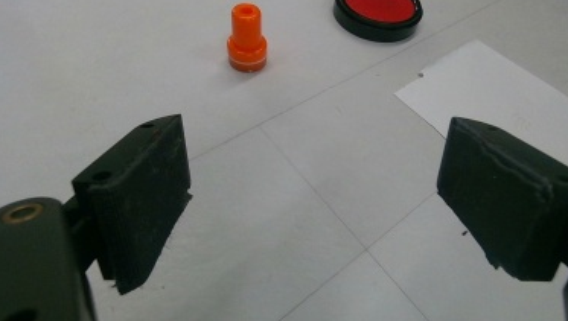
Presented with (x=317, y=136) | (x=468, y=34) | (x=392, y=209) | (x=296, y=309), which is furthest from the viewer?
(x=468, y=34)

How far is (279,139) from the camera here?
18.9 centimetres

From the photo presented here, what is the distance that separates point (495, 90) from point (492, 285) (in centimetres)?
14.0

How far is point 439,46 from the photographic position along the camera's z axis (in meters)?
0.250

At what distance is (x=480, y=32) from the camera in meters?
0.264

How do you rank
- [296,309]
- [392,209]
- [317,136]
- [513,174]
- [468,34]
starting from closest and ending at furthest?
[513,174]
[296,309]
[392,209]
[317,136]
[468,34]

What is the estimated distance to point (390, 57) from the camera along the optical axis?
0.780 feet

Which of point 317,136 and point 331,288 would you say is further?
point 317,136

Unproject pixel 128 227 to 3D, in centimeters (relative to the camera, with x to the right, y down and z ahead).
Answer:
(-3.4, 1.5, 7.2)

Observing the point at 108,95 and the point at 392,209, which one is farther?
the point at 108,95

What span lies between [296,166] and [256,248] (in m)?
0.050

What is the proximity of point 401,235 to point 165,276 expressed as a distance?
0.112 meters

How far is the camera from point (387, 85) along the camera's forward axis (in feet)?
0.725

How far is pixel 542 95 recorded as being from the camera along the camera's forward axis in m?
0.228

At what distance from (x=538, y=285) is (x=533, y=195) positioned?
121 millimetres

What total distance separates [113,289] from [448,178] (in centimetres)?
13.6

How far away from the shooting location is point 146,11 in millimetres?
244

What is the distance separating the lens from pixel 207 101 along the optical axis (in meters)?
0.201

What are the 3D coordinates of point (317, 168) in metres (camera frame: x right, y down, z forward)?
(0.018, 0.004, 0.180)

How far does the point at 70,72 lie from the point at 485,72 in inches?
10.96

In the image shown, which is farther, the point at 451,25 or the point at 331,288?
the point at 451,25

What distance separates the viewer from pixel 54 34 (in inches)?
8.79

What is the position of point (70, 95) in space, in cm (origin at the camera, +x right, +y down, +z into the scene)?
(-12.4, -3.8, 19.4)
